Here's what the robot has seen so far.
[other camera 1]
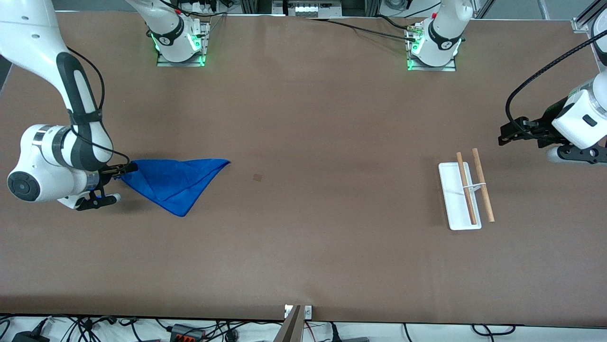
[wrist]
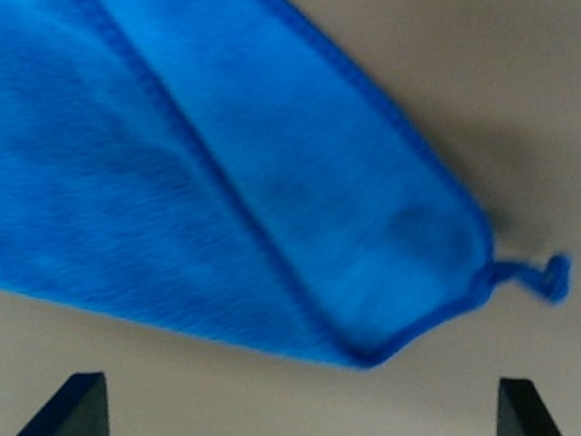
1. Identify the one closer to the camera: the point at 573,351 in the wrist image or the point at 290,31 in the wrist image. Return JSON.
{"answer": "point at 290,31 in the wrist image"}
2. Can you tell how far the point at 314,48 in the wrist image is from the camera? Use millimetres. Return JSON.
{"answer_mm": 181}
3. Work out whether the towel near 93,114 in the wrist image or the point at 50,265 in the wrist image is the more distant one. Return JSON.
{"answer": "point at 50,265 in the wrist image"}
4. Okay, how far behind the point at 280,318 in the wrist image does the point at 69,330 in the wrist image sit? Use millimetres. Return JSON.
{"answer_mm": 37}
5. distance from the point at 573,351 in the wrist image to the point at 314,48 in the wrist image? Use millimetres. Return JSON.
{"answer_mm": 143}
